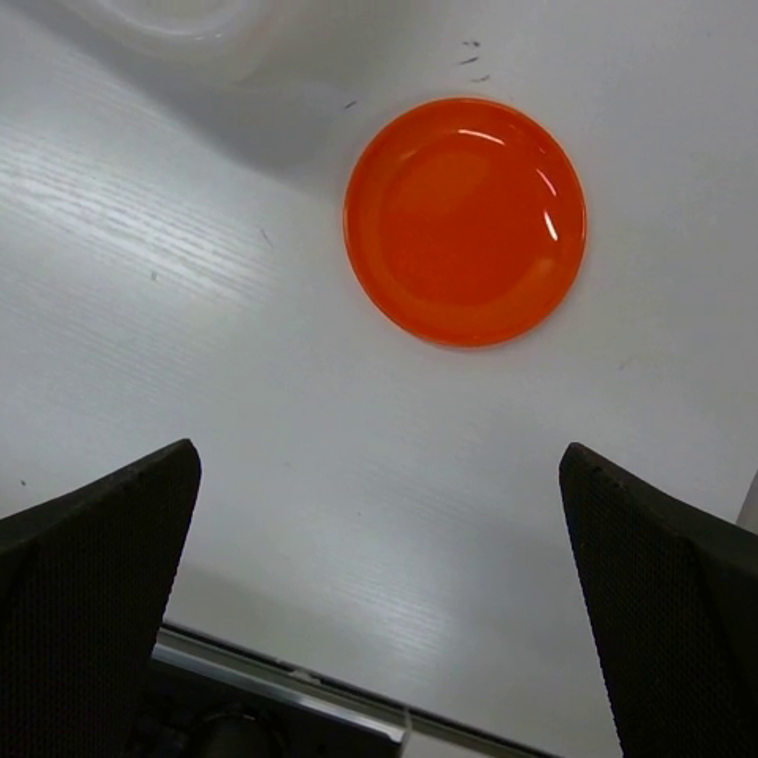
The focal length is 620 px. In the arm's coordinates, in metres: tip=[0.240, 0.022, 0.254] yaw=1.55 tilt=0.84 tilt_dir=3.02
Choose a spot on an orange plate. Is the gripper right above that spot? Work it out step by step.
Orange plate: at (463, 220)
Spot straight below the gripper: (353, 391)
Offset right in the image: about 0.068 m
Offset up in the image: about 0.107 m
Image right, in the arm's axes = (cos(yaw), sin(yaw)) = (cos(1.55), sin(1.55)) = (0.021, 1.000)
Image up, in the arm's axes = (-sin(yaw), cos(yaw)) = (-1.000, 0.021)
Move = offset right * image right + offset up * image up = 0.068 * (0.021, 1.000) + 0.107 * (-1.000, 0.021) = (-0.106, 0.070) m
Target = tip + move = (0.240, 0.022) + (-0.106, 0.070) = (0.134, 0.092) m
Distance to move = sqrt((-0.106)^2 + 0.070^2) = 0.127 m
Lined up (within 0.02 m)? 0.127 >= 0.02, so no
